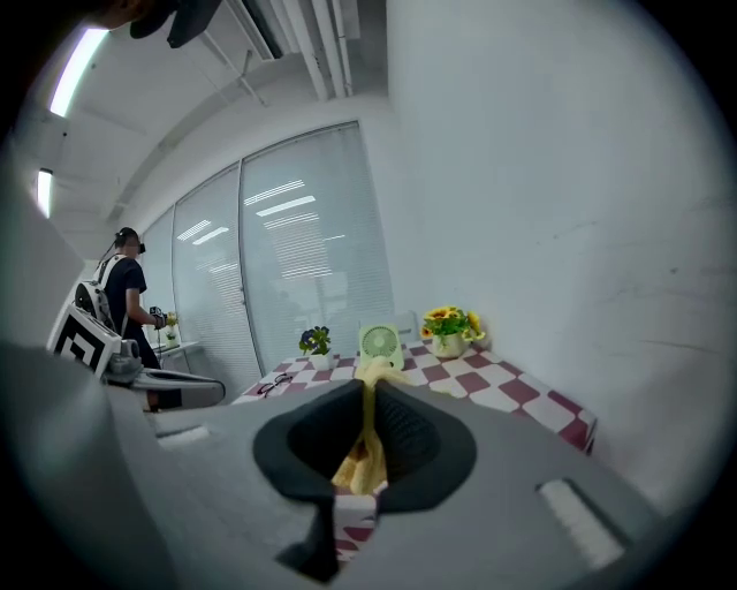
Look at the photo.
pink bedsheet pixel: not in frame
the point at (x=312, y=241) range from camera (cm): 111.2
sunflower pot position in the image: (x=450, y=327)
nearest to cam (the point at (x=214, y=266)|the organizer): not found
